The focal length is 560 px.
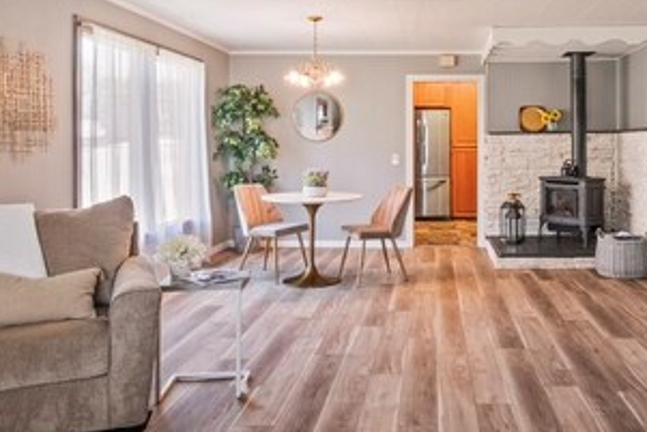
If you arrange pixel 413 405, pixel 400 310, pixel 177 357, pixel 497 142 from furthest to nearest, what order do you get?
pixel 497 142 > pixel 400 310 > pixel 177 357 > pixel 413 405

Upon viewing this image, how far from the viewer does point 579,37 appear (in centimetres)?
501

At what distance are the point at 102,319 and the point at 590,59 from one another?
5.92 meters

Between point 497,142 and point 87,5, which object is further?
point 497,142

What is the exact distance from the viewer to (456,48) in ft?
20.8

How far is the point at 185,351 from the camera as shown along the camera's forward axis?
3835 millimetres

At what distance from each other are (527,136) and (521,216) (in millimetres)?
996

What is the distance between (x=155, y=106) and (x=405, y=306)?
9.49 ft

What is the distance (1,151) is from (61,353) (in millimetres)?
1657

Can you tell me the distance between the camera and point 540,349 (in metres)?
3.40

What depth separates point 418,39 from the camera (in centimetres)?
596

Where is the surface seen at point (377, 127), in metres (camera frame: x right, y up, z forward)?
(0.72, 1.12, 6.91)

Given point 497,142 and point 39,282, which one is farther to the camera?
point 497,142

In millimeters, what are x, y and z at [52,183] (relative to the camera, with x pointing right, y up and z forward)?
(-1731, 255, 4171)

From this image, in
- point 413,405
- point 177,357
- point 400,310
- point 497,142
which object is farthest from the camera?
point 497,142

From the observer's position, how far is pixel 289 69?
7.01 meters

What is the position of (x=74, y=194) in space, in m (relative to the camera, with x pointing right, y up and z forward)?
(-1.67, 0.19, 4.36)

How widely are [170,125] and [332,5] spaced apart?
2064mm

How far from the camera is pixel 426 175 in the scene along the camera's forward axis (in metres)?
9.06

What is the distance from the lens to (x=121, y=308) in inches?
105

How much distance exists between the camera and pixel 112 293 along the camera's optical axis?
9.39 ft

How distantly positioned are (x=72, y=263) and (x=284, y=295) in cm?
212

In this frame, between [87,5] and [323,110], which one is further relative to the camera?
[323,110]
